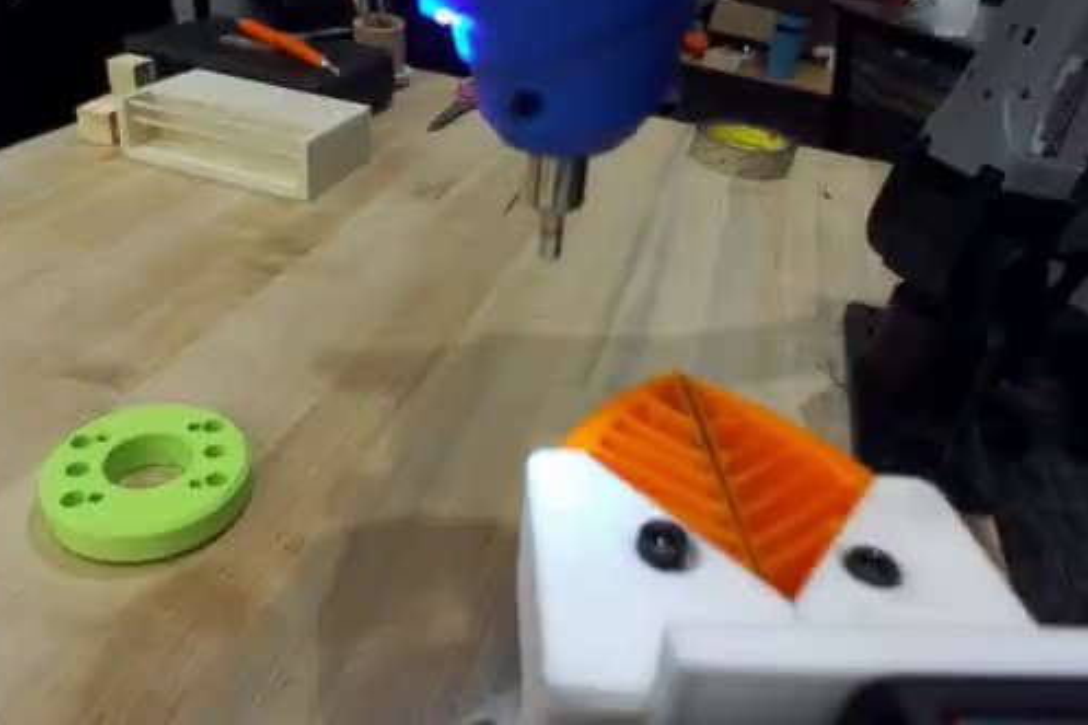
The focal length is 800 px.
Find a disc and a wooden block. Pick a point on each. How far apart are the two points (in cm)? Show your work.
Disc: pixel (143, 476), depth ≈ 37.4 cm
Wooden block: pixel (246, 130), depth ≈ 66.4 cm
Offset across the image ≈ 24.1 cm
Depth offset = 66.4 − 37.4 = 29.0 cm
Total distance = √(offset across the image² + depth offset²) = √(24.1² + 29.0²) = 37.7 cm
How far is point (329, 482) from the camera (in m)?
0.388
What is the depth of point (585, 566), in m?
0.117
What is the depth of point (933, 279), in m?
0.431
